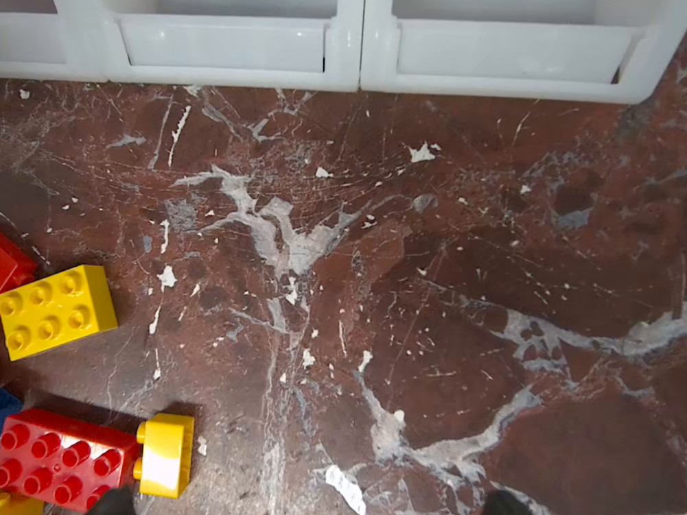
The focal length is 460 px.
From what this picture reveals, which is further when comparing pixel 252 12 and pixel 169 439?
pixel 252 12

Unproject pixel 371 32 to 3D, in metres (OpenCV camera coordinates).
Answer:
(0.010, -0.085, 0.187)

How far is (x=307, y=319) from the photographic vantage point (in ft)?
0.764

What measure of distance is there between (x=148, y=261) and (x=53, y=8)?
143mm

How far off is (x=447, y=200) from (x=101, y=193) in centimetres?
18.1

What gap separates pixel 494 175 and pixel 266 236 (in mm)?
116

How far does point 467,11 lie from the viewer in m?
0.234

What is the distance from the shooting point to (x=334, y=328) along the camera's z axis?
23.2cm

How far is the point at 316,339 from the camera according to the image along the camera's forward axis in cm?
23.2

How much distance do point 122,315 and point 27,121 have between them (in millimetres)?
115

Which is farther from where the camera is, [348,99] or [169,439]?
[348,99]

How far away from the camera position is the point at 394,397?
0.756ft

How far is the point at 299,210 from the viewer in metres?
0.235

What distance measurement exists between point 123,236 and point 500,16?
0.218 meters

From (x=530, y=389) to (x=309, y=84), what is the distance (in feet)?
0.553

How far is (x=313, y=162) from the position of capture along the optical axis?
23.6 cm

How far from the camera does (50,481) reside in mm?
215

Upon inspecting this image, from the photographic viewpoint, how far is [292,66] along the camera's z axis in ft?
0.662

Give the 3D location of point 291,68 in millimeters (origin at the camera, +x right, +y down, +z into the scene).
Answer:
(-24, -78, 202)

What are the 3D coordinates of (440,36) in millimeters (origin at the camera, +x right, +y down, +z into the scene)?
(39, -85, 191)
